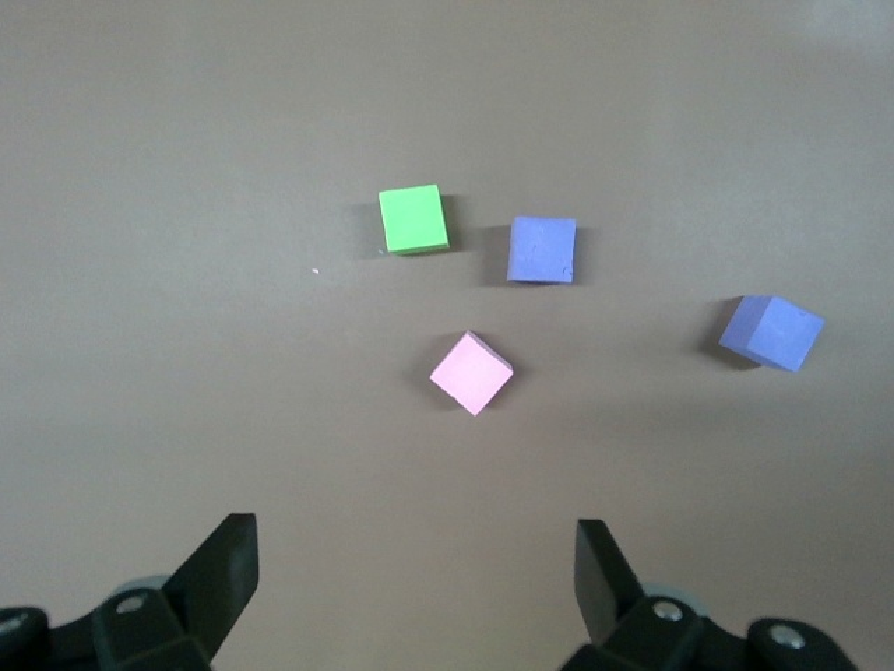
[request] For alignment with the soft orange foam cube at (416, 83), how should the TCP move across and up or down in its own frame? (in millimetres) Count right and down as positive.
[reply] no soft orange foam cube visible
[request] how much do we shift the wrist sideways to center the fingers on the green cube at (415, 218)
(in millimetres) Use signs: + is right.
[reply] -26
